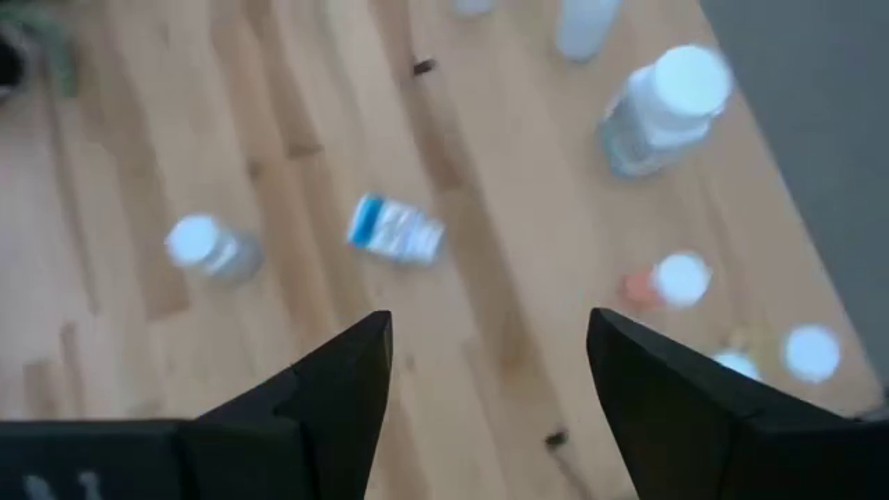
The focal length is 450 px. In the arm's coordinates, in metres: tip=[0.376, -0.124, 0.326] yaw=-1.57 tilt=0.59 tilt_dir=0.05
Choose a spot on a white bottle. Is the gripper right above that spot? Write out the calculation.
White bottle: pixel (581, 28)
Where the gripper would land: (475, 354)
Error right in the image ≈ 0.065 m
Error up in the image ≈ 0.195 m
Image right, in the arm's axes = (cos(yaw), sin(yaw)) = (cos(-1.57), sin(-1.57)) = (0.001, -1.000)
Image up, in the arm's axes = (-sin(yaw), cos(yaw)) = (1.000, 0.001)
Move = error right * image right + error up * image up = 0.065 * (0.001, -1.000) + 0.195 * (1.000, 0.001) = (0.195, -0.065) m
Target = tip + move = (0.376, -0.124) + (0.195, -0.065) = (0.571, -0.189) m
Length of the move = sqrt(0.195^2 + (-0.065)^2) = 0.206 m
Lined up (within 0.02 m)? 0.206 >= 0.02, so no
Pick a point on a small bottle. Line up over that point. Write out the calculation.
Small bottle: pixel (393, 231)
Where the gripper would land: (475, 354)
Error right in the image ≈ -0.075 m
Error up in the image ≈ 0.109 m
Image right, in the arm's axes = (cos(yaw), sin(yaw)) = (cos(-1.57), sin(-1.57)) = (0.001, -1.000)
Image up, in the arm's axes = (-sin(yaw), cos(yaw)) = (1.000, 0.001)
Move = error right * image right + error up * image up = -0.075 * (0.001, -1.000) + 0.109 * (1.000, 0.001) = (0.109, 0.075) m
Target = tip + move = (0.376, -0.124) + (0.109, 0.075) = (0.485, -0.049) m
Length of the move = sqrt(0.109^2 + 0.075^2) = 0.132 m
Lined up already (within 0.02 m)? 0.132 >= 0.02, so no
